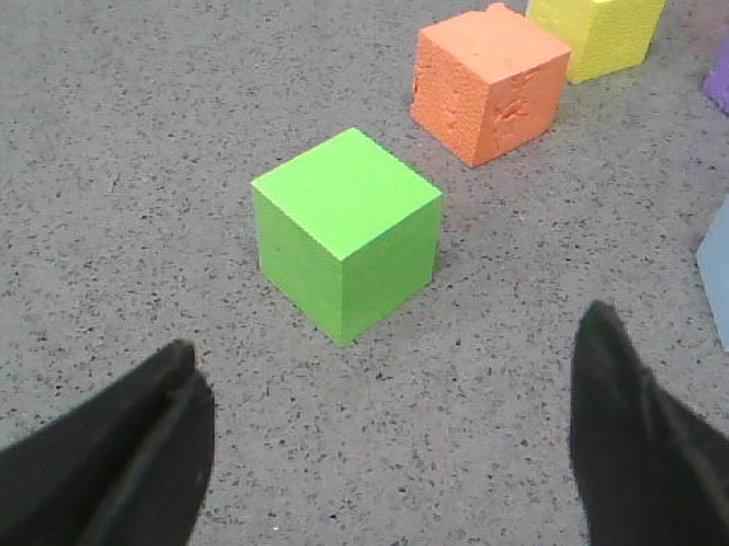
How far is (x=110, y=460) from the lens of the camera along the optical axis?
8.6 centimetres

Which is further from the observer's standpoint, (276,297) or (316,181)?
(276,297)

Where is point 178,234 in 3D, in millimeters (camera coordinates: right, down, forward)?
(-94, -20, 384)

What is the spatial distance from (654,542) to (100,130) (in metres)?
0.407

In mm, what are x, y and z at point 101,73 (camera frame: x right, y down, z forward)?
(-163, -125, 468)

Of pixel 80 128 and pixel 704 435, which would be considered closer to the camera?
pixel 704 435

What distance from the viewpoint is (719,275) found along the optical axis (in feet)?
1.153

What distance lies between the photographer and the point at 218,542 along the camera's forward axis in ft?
0.939

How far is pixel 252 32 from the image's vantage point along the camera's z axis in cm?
50.3

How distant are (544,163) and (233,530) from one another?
0.853 ft

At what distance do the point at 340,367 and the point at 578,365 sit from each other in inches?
8.94

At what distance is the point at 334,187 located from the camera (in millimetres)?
320

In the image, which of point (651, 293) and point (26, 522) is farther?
point (651, 293)

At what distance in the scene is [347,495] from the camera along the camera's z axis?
29.8cm

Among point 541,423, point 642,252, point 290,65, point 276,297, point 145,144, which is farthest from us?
point 290,65

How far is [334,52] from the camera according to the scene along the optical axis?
0.490m

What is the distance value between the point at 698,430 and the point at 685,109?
1.409ft

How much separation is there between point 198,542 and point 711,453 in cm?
24.1

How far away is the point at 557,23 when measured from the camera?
46.7 cm

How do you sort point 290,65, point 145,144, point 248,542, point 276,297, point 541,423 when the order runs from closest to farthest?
point 248,542
point 541,423
point 276,297
point 145,144
point 290,65

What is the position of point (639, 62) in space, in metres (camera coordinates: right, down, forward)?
(0.186, -0.143, 0.488)

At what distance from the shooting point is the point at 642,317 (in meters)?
0.356

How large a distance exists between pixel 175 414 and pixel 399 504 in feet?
0.700
